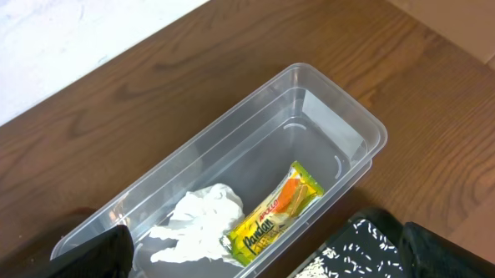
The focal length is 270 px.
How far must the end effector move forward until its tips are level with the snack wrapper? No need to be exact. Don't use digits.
One hundred eighty-seven millimetres
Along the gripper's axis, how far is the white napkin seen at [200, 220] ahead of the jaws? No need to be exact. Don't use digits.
One hundred eighty-one millimetres
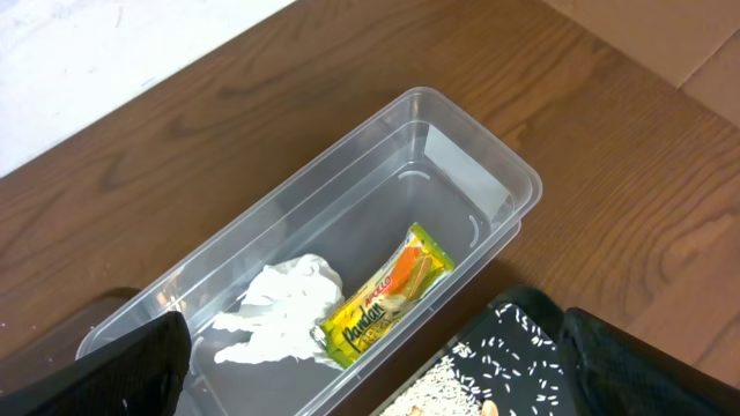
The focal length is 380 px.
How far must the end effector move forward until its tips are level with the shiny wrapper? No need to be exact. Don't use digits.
One hundred eighty-six millimetres
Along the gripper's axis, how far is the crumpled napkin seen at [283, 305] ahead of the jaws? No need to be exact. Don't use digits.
One hundred eighty-one millimetres
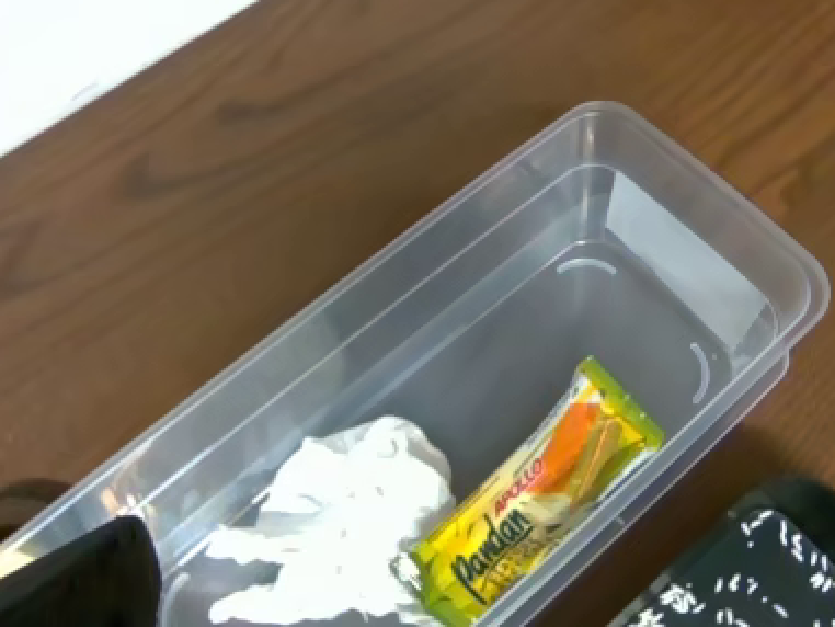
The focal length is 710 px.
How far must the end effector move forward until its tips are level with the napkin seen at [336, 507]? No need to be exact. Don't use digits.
One hundred eighty-three millimetres
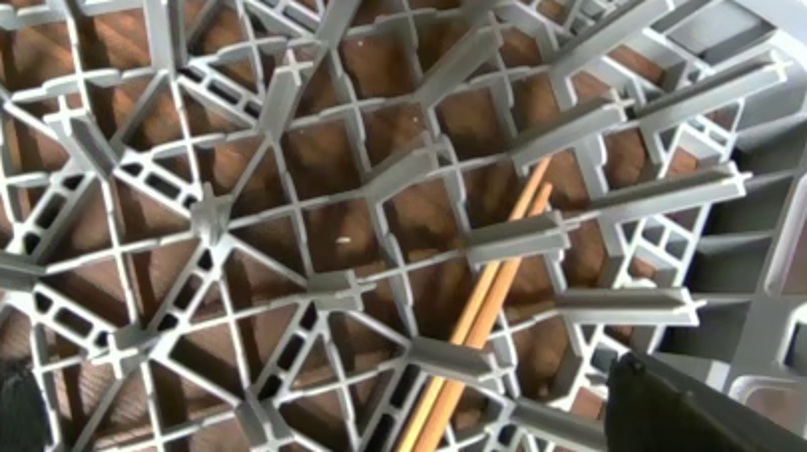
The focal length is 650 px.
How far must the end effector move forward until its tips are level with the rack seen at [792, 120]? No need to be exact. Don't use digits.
Two hundred sixteen millimetres
